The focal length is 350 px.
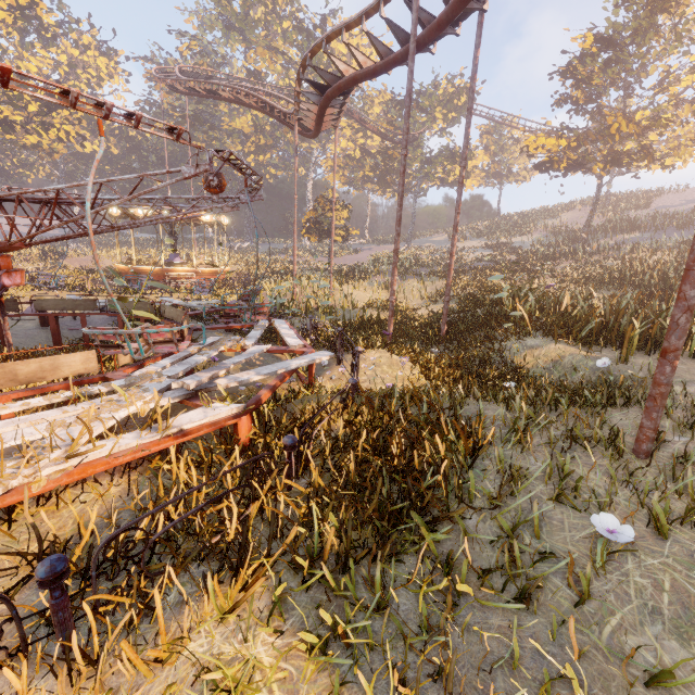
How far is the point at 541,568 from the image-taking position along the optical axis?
2.62 meters

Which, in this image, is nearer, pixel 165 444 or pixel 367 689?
pixel 367 689

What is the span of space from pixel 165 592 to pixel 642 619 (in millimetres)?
3336

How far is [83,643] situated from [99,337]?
3.08 meters

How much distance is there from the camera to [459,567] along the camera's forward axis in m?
2.67

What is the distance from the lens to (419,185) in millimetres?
48031

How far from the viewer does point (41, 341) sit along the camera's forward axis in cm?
1109

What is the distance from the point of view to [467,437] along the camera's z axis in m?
4.11

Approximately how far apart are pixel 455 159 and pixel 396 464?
48184mm

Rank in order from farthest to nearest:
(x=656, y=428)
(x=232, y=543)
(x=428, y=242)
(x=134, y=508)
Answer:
1. (x=428, y=242)
2. (x=656, y=428)
3. (x=134, y=508)
4. (x=232, y=543)

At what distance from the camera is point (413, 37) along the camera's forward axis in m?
8.78

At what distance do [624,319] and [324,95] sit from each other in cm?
1317

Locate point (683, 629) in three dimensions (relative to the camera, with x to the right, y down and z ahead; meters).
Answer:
(2.13, 1.78, 2.20)

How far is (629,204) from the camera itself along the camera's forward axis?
137 feet

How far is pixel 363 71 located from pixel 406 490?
13.4m

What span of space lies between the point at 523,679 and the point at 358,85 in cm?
1651

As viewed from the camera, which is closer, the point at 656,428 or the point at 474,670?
the point at 474,670

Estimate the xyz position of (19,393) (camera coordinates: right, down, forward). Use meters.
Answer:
(-4.34, 0.61, 4.59)

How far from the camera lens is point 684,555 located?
2.66 m

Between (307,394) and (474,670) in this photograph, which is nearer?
(474,670)

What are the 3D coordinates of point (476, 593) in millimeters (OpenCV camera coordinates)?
(916, 1752, 2475)

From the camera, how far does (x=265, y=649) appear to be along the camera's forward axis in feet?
7.16

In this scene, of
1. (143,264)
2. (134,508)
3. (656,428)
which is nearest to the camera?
(134,508)
